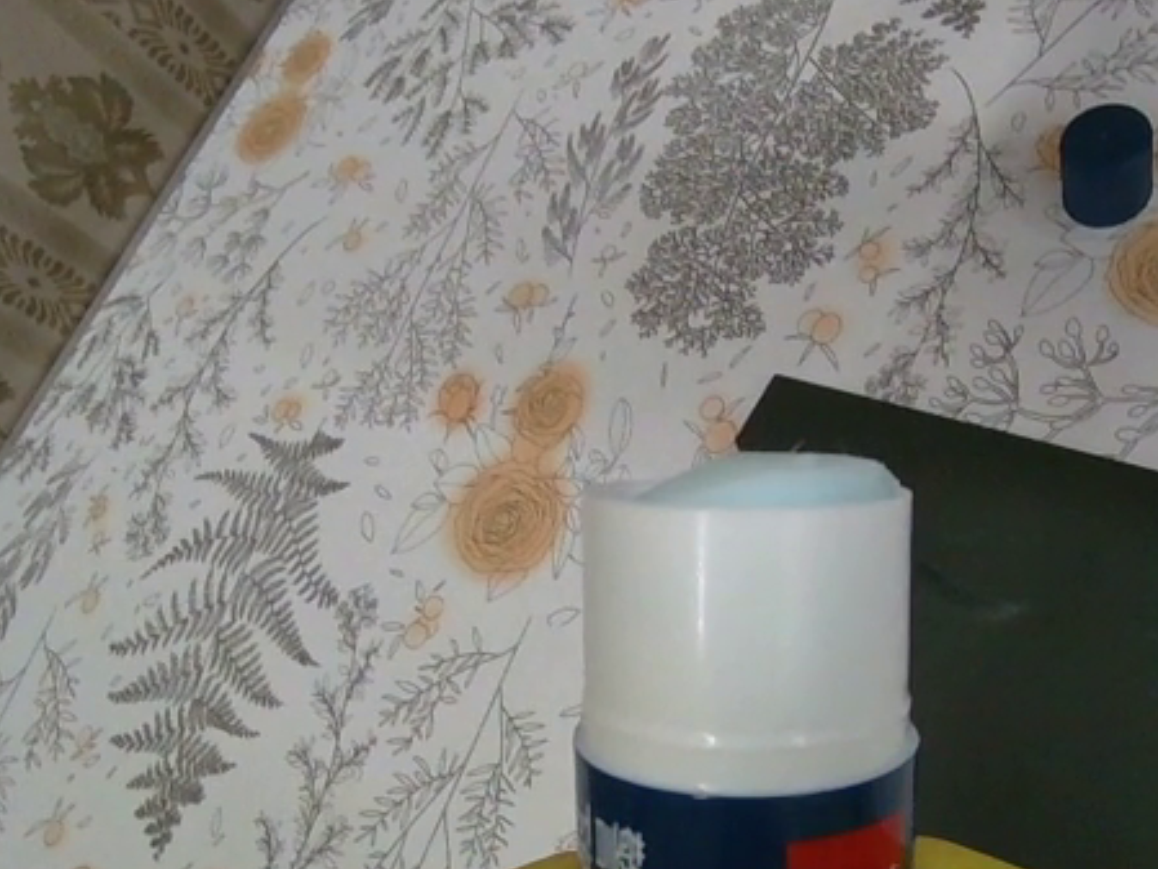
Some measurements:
(1) Which way should the black envelope slide to reach the farther side edge of the photo, right or left?
Solution: Left
(2) If the camera were level and pointing due north, would the black envelope be toward the east or west?
Solution: East
(3) If a horizontal line sweeps down the photo from its top edge, which would it touch first, the black envelope or the blue ribbed cap at (1107, 145)?
Solution: The blue ribbed cap
(4) If only the right half of the picture were kept, would the blue ribbed cap at (1107, 145) be cropped out?
Solution: No
